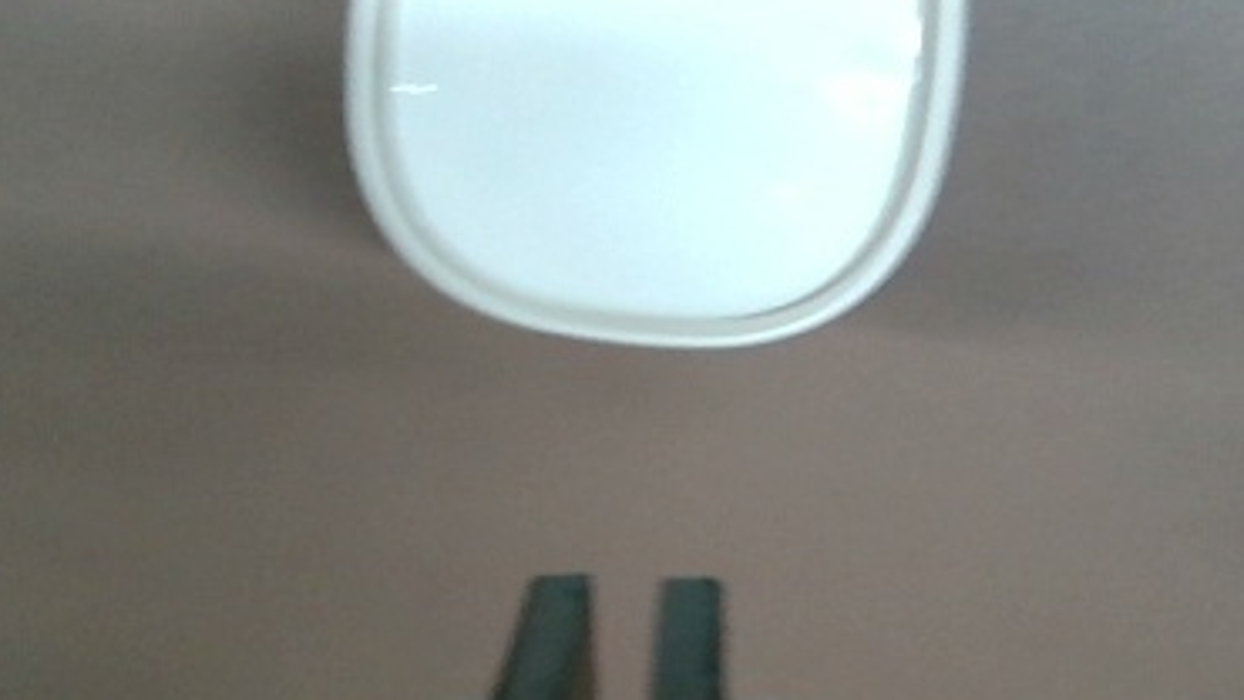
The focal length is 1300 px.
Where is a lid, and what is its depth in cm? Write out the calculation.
Location: (657, 5)
Edges: (351, 18), (958, 68)
Size in the image = √((958 - 351)² + (68 - 18)²) = 609 px
Actual size ≈ 12.7 cm
Distance from the camera = focal length · actual size / size in the image = 1300 · 12.7 / 609 = 27.1 cm
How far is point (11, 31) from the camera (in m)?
0.40
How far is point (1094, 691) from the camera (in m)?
0.44
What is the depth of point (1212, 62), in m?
0.41
